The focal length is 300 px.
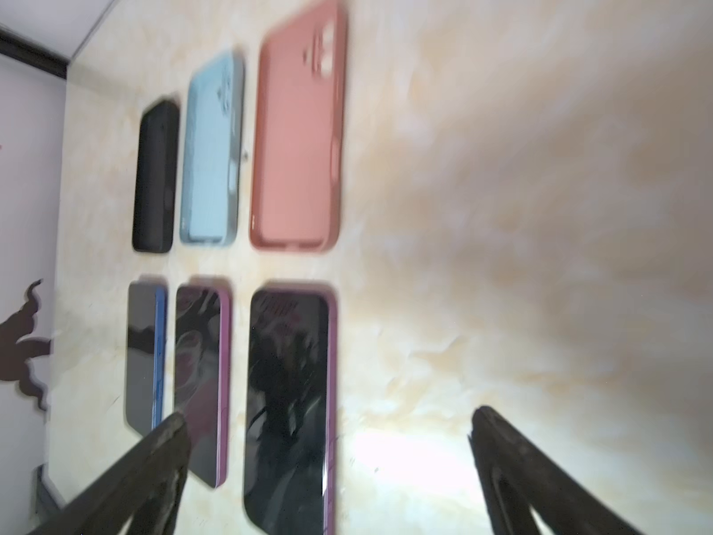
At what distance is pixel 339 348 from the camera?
181mm

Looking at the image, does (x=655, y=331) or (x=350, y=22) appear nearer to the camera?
(x=655, y=331)

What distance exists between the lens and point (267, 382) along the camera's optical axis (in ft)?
0.678

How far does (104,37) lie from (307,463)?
61.9 centimetres

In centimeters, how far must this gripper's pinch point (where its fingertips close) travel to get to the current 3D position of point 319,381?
8.8

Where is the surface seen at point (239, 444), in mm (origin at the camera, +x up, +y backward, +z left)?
(-126, -227, 91)

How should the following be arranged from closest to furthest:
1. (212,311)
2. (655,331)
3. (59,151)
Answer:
1. (655,331)
2. (212,311)
3. (59,151)

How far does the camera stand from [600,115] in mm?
120

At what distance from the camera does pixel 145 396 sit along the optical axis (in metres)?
0.293

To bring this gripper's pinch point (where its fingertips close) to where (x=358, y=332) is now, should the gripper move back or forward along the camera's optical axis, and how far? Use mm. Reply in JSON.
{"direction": "forward", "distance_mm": 78}

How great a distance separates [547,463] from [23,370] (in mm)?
807

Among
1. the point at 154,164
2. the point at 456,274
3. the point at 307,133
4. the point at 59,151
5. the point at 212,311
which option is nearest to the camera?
the point at 456,274

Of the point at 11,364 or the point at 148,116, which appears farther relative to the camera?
the point at 11,364

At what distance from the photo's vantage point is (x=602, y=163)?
0.120 m

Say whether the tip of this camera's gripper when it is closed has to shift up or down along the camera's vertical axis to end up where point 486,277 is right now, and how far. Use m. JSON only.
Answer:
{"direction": "up", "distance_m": 0.042}

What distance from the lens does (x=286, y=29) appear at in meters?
0.208

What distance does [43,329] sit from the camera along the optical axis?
53.3 centimetres

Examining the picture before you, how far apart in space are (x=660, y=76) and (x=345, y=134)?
0.436 ft

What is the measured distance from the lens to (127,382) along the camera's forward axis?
31.9 cm

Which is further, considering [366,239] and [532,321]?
[366,239]

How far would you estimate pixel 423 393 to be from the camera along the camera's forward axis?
0.504ft

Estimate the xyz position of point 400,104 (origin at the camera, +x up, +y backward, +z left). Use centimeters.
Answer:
(8.3, -16.2, -2.3)

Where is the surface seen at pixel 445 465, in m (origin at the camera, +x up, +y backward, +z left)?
(-0.086, -0.148, -0.040)

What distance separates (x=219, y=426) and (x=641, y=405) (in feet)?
0.797

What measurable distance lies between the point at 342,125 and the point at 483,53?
3.14 inches

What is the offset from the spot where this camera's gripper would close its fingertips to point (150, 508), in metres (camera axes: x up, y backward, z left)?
(-0.013, 0.019, 0.044)
